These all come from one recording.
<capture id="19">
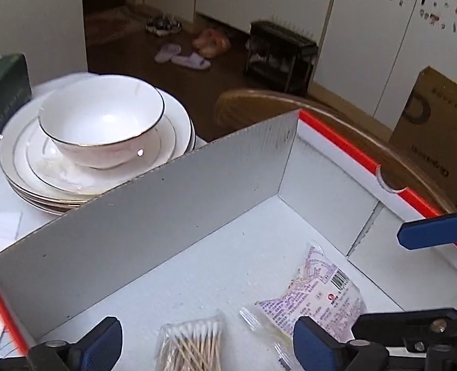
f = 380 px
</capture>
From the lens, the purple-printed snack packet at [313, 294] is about twenty-six centimetres away.
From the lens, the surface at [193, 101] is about one hundred eighty-nine centimetres away.
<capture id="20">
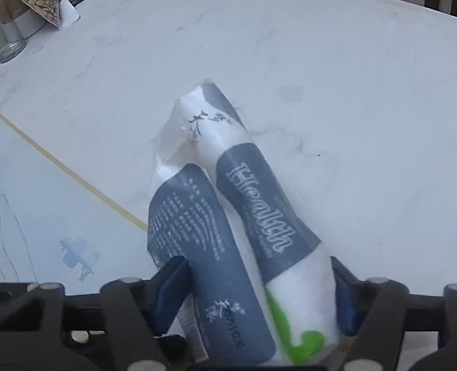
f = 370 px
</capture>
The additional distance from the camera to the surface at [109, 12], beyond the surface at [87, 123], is thirteen centimetres.
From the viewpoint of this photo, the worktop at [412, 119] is twenty-one centimetres away.
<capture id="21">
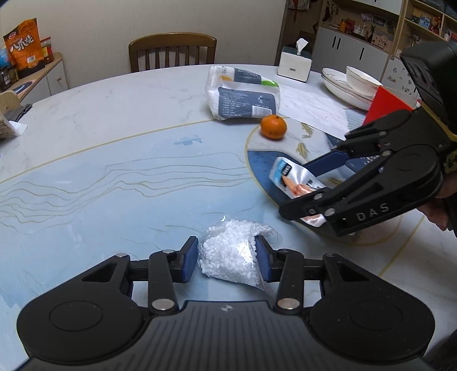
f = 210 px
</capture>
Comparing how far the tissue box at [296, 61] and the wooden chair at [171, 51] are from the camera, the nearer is the tissue box.
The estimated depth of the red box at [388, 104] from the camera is twenty-eight centimetres.
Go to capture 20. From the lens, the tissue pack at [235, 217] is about twelve centimetres away.
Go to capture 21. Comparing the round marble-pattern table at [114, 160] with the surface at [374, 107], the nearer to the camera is the round marble-pattern table at [114, 160].
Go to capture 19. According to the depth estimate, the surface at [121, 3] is two hundred seventy-nine centimetres from the camera.
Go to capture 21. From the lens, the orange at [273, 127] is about twenty-eight centimetres away.
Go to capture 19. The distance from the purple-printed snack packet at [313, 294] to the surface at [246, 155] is twelve centimetres.
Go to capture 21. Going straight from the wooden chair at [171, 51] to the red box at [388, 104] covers one hundred six centimetres.
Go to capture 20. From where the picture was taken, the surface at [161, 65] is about thirty-one centimetres away.
